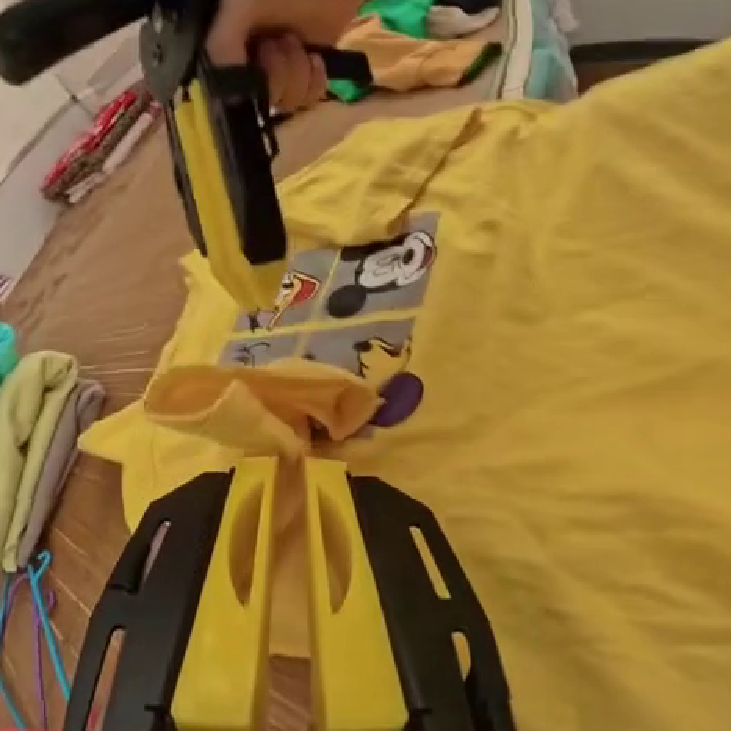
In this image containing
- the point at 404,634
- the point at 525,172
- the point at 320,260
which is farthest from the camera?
the point at 320,260

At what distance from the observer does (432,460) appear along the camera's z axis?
0.662ft

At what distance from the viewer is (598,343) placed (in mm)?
197

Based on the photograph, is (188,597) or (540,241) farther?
(540,241)

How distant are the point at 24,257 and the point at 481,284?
71.77 inches

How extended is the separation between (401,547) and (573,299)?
0.587 feet

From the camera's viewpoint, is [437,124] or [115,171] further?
[115,171]

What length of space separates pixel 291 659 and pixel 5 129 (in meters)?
2.131

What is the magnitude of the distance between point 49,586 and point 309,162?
0.532 meters

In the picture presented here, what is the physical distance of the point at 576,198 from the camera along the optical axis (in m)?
0.242

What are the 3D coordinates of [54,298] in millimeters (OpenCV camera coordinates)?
(-684, -183, 840)

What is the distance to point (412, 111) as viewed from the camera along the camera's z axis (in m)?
0.440

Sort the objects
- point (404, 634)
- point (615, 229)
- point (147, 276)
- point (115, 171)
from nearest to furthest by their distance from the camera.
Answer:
1. point (404, 634)
2. point (615, 229)
3. point (147, 276)
4. point (115, 171)

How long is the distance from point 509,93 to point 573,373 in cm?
30.8

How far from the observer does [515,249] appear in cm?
24.9

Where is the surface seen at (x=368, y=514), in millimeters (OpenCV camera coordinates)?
(1, 33, 96)

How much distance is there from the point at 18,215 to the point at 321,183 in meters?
1.688

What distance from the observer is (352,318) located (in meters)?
0.286

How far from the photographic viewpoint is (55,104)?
1463mm

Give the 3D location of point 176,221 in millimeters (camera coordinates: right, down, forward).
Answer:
(-278, -230, 627)

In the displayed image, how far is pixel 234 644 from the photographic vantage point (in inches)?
2.45

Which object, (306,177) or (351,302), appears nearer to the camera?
(351,302)

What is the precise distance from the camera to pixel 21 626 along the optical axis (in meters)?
0.304
